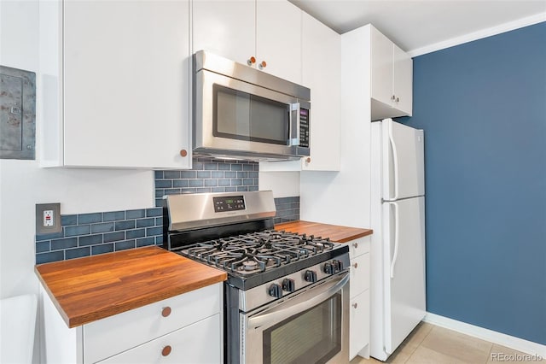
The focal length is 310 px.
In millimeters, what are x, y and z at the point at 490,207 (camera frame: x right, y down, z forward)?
(1743, 201, 2445)

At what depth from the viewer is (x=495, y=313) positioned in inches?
95.3

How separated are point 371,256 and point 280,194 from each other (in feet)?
2.70

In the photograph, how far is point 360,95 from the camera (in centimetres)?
225

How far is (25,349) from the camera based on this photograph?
1.16 m

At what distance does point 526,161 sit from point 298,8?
202cm

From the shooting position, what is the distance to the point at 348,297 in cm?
179

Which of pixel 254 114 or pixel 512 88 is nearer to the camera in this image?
pixel 254 114

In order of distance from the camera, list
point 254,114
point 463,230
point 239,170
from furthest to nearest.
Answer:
1. point 463,230
2. point 239,170
3. point 254,114

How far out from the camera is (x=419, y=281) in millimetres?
2602

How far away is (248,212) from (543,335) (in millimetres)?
2330

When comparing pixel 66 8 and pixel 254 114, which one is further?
pixel 254 114

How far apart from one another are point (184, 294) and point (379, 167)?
158 cm

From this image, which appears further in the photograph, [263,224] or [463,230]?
[463,230]

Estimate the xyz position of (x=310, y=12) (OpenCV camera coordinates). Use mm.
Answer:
(271, -1210, 2186)

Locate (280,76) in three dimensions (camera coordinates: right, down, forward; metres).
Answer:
(0.04, -0.63, 1.84)

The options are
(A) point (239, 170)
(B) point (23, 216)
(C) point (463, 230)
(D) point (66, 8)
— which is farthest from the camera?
(C) point (463, 230)

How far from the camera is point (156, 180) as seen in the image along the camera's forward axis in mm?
1658

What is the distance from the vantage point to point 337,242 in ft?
5.99

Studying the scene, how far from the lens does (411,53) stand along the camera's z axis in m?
2.81

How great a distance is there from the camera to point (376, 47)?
7.43 ft

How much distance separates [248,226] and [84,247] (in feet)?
3.06

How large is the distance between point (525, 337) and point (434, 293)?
2.13 ft
